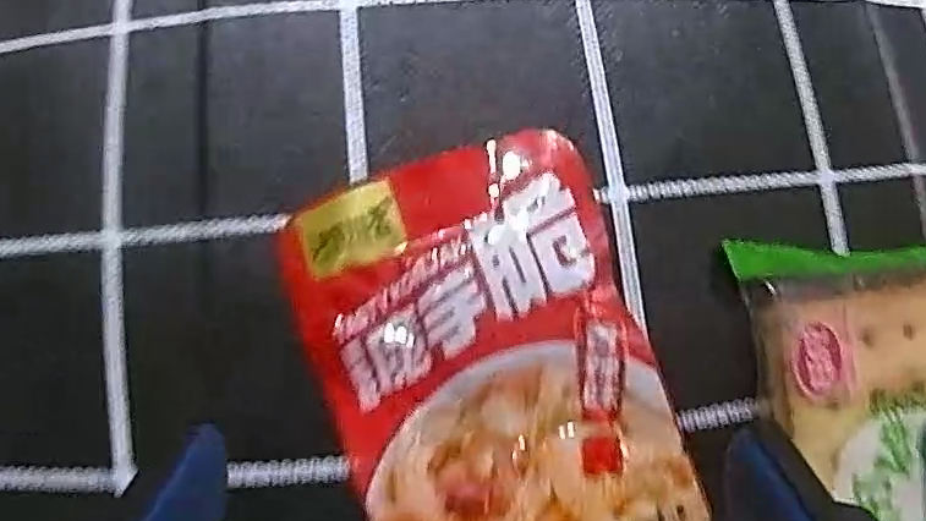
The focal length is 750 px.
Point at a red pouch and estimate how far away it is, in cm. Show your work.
Position in the image: (524, 481)
Endpoints: (345, 445), (645, 336)
Span in the image = √((645 - 345)² + (445 - 336)²) = 319 px
Actual span ≈ 6.1 cm
Distance from the camera = focal length · actual span / span in the image = 750 · 6.1 / 319 = 14.3 cm
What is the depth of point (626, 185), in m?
0.153
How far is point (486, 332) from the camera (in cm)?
13.7
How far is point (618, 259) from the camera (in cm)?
14.9
